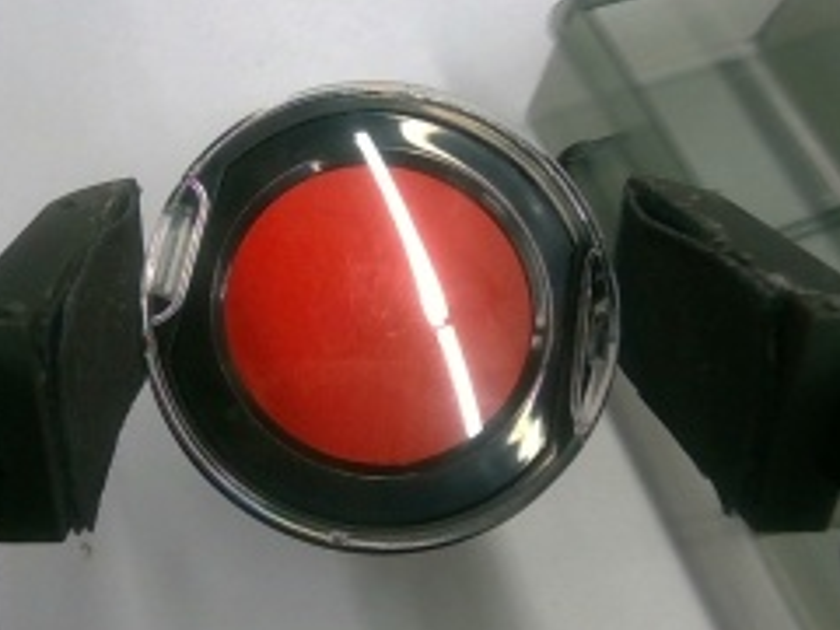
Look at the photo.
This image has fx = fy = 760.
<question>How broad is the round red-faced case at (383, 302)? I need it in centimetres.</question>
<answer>Around 5.4 centimetres.</answer>
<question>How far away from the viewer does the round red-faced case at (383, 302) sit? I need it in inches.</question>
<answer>Around 3.4 inches.</answer>
